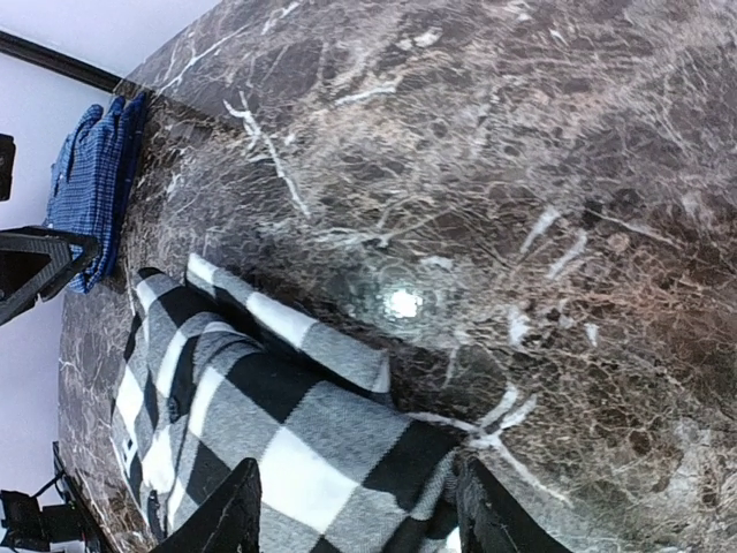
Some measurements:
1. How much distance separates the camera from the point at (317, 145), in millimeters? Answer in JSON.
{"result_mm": 231}
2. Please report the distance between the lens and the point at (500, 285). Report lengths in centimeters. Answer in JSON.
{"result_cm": 15.7}
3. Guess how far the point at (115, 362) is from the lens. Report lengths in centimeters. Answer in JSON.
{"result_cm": 37.5}
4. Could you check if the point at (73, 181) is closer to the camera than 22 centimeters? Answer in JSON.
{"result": false}
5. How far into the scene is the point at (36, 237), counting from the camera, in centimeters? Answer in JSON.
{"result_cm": 20.3}
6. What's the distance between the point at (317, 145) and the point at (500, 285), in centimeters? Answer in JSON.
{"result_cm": 14.0}
